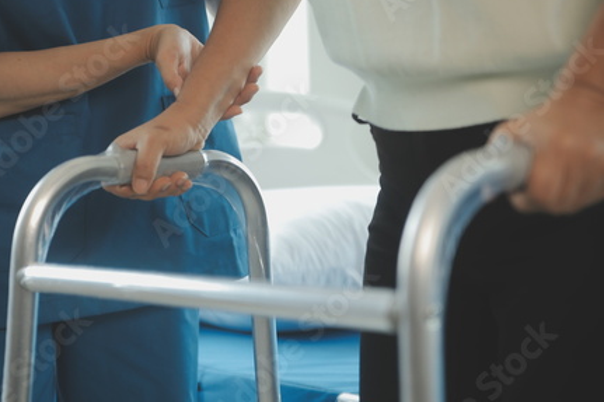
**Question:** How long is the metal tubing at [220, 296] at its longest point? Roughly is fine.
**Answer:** About 0.4 m, I think.

